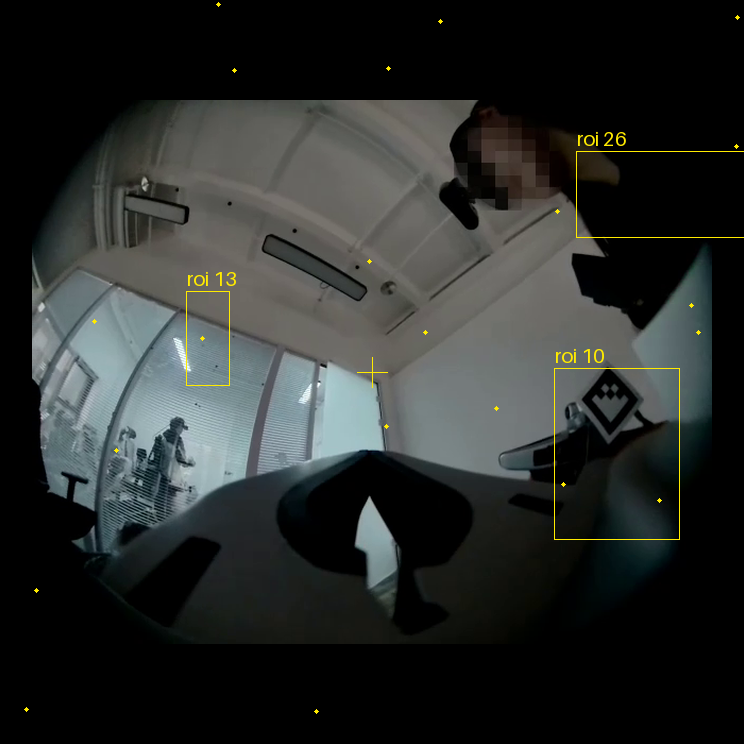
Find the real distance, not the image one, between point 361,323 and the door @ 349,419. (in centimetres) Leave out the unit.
185
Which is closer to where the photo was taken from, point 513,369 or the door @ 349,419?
point 513,369
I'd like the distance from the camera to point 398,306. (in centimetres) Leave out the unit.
289
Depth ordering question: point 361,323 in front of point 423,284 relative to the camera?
No
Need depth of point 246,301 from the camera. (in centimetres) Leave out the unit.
152
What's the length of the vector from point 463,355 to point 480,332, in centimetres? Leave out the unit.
33
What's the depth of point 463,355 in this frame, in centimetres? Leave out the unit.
167
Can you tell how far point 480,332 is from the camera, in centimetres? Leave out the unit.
158
